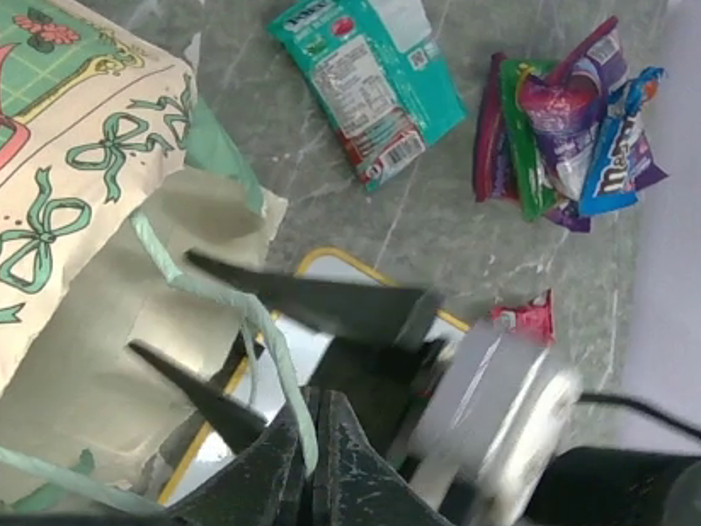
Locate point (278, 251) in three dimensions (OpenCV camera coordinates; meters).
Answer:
(-0.054, -0.008, 0.506)

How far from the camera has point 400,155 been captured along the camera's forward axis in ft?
1.755

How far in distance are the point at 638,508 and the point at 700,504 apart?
0.021 metres

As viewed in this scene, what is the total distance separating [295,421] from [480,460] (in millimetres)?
73

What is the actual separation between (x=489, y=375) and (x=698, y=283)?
744 millimetres

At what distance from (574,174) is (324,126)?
216 millimetres

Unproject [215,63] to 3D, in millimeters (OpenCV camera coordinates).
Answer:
(-93, -136, 472)

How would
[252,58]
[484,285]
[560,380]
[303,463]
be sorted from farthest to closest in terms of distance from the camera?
[484,285], [252,58], [560,380], [303,463]

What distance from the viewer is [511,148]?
0.607 metres

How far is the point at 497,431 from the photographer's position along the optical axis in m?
0.174

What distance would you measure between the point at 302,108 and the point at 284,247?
0.106 m

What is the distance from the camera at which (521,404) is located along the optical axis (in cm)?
17.5

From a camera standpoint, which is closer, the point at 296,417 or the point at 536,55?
the point at 296,417

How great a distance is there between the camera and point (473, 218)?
2.097ft

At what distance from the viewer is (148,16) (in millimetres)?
442

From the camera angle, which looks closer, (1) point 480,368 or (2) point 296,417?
(2) point 296,417

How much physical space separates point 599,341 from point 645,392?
0.130 meters

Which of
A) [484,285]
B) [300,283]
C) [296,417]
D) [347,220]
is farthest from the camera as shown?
[484,285]

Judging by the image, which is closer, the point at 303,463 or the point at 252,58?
the point at 303,463

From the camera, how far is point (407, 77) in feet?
1.695

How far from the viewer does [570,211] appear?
1.949ft

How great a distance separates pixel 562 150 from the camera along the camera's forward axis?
0.565 metres

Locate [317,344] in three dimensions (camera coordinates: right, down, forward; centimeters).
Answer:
(-2.3, 5.8, 46.6)
